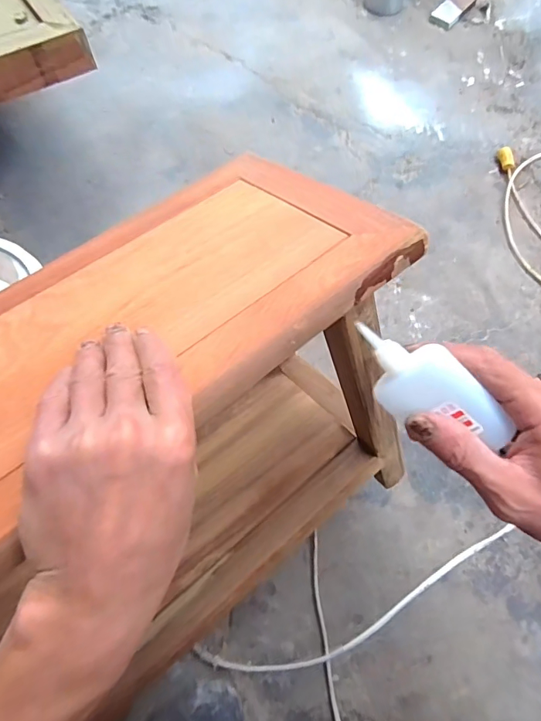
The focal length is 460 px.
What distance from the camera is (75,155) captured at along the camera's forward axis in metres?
0.834

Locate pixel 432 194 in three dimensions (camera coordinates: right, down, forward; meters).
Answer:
(0.295, -0.303, 0.802)

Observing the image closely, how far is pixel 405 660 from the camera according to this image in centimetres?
56.4

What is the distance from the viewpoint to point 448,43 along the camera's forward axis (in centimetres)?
95.1

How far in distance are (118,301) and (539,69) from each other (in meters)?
1.098

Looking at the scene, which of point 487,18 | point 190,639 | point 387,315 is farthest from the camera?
point 487,18

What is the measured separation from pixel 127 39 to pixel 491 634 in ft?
3.951

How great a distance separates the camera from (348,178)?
0.818 metres

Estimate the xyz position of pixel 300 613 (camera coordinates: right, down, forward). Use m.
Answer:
(0.038, 0.304, 0.585)

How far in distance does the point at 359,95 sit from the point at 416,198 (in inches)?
10.56

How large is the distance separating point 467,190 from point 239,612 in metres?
0.762

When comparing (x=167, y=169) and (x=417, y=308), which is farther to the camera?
(x=167, y=169)

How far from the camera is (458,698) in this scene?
1.805 feet

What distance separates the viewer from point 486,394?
257 millimetres

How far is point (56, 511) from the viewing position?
0.225 m

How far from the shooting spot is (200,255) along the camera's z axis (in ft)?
1.157

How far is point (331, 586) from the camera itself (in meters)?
0.595

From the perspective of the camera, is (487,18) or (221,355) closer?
(221,355)

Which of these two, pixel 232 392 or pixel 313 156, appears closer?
pixel 232 392

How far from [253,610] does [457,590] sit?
9.94 inches

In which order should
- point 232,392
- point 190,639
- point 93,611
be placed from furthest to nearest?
point 190,639 → point 232,392 → point 93,611

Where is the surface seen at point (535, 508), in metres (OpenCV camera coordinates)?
(0.138, 0.076, 0.238)

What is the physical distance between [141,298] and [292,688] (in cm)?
48.9
